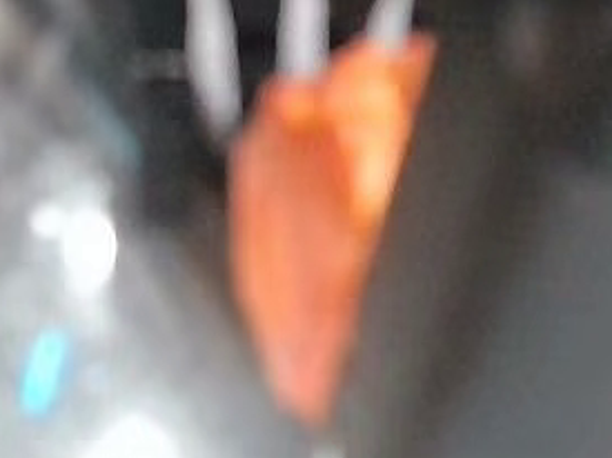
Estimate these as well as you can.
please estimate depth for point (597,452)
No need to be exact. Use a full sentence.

Seen from the camera, point (597,452) lies at a depth of 6 cm.

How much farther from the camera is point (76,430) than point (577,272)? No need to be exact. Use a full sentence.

Subtracting the depth of point (577,272) from that of point (76,430) gives 11 cm.

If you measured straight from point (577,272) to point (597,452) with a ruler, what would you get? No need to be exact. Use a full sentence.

In the real scene, point (577,272) and point (597,452) are separated by 2 cm, point to point.

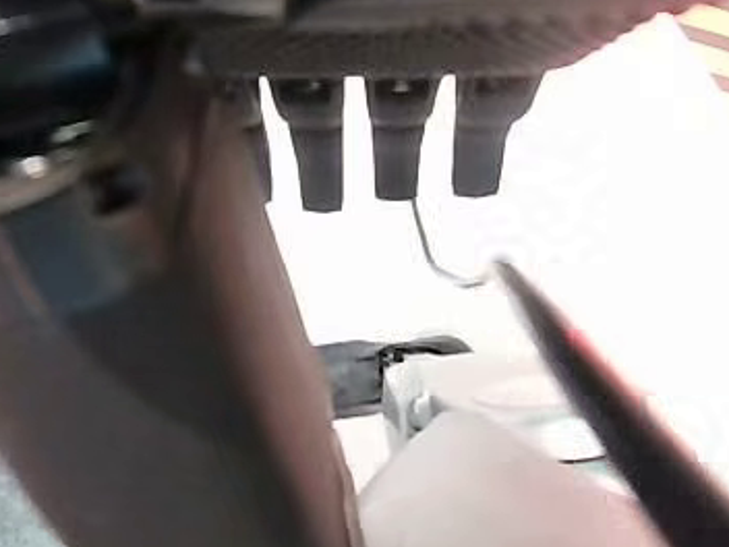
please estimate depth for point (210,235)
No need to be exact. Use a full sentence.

Seen from the camera, point (210,235) lies at a depth of 7 cm.

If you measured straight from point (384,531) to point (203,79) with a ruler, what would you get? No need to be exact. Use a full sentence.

In the real scene, point (384,531) and point (203,79) are separated by 12 cm, point to point.

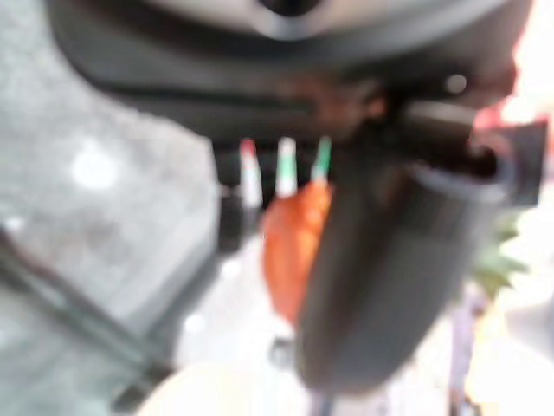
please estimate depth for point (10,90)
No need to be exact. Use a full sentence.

Seen from the camera, point (10,90) lies at a depth of 45 cm.

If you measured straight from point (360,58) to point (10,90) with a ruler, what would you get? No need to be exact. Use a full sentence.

In the real scene, point (360,58) and point (10,90) are separated by 68 cm, point to point.

